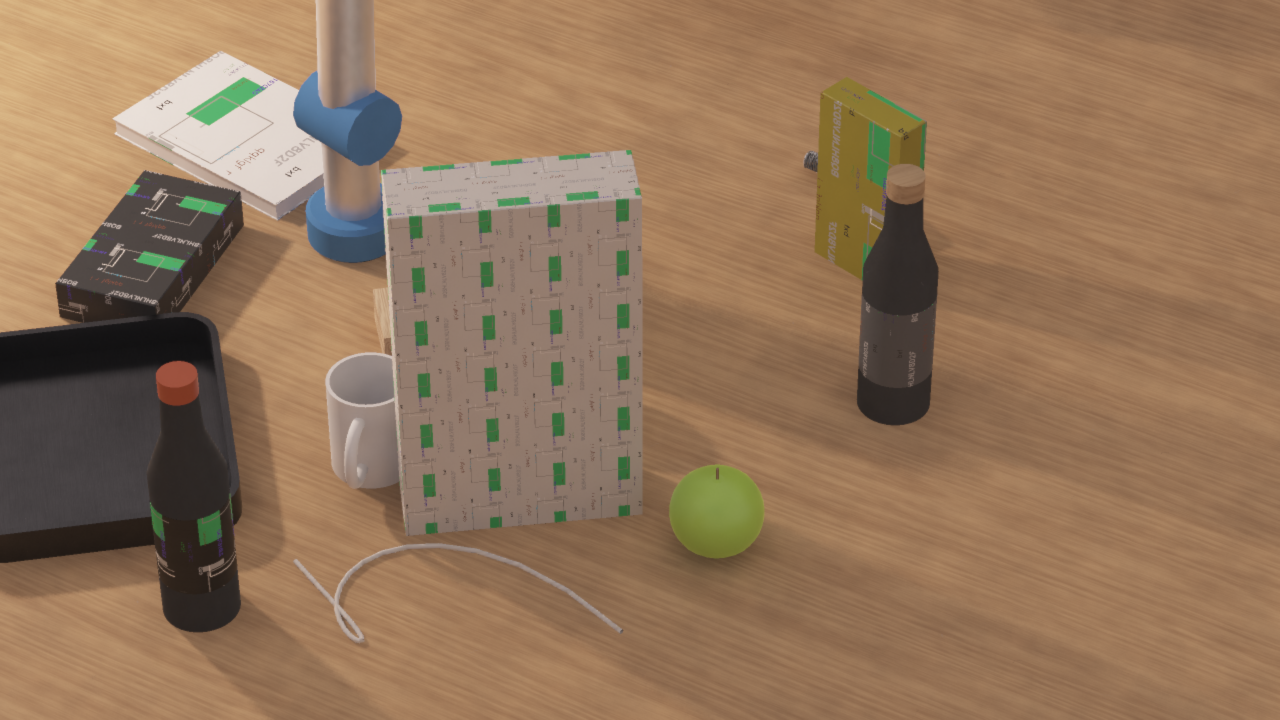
<question>the depth at the bottle at (898, 308)? Use metres. Return JSON.</question>
<answer>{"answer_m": 2.83}</answer>
<question>Depth to the box at (859, 168), please. Use metres. Return JSON.</question>
<answer>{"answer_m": 2.98}</answer>
<question>The box at (859, 168) from the spot at (635, 351), distance? Use metres. Return JSON.</question>
<answer>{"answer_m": 0.36}</answer>
